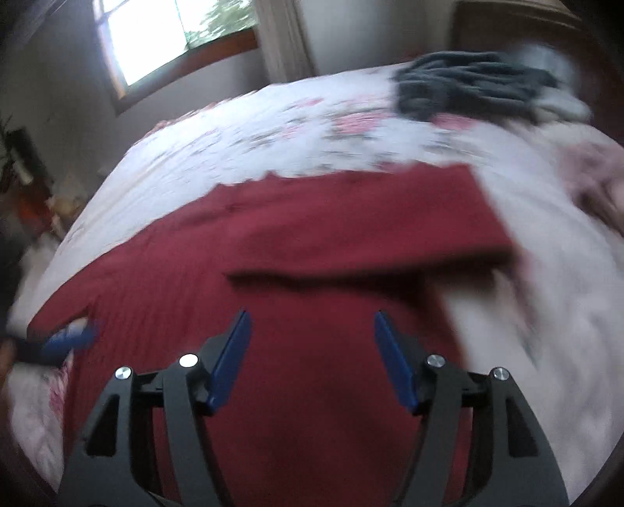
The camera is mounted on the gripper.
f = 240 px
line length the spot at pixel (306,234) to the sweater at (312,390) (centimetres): 15.6
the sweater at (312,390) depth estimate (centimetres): 14.9
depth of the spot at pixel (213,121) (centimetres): 82.4
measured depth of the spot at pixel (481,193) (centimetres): 21.3
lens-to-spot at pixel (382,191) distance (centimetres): 26.5
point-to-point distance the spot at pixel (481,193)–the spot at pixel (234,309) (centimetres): 28.7
